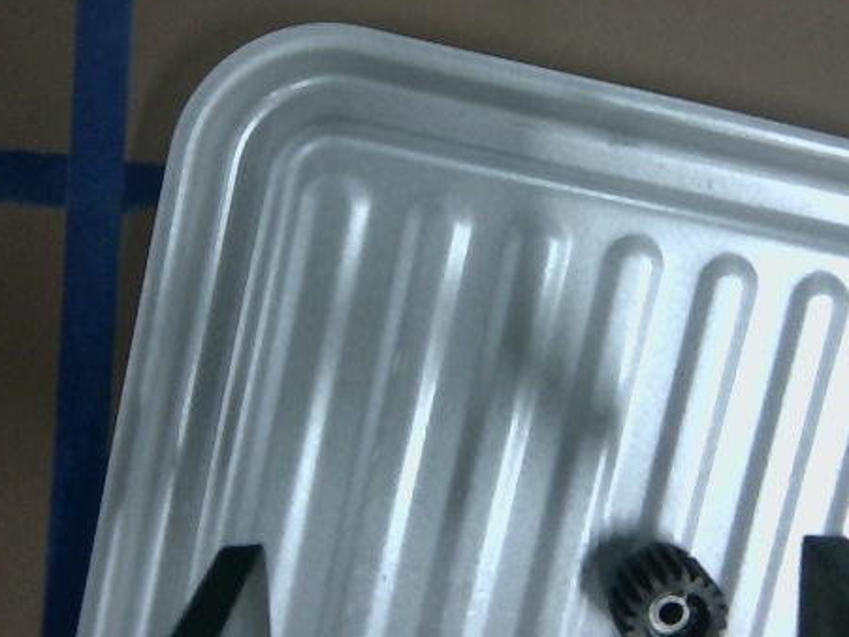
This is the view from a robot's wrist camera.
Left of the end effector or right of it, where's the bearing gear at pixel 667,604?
For the bearing gear at pixel 667,604, it's right.
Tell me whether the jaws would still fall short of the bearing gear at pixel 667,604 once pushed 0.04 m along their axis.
no
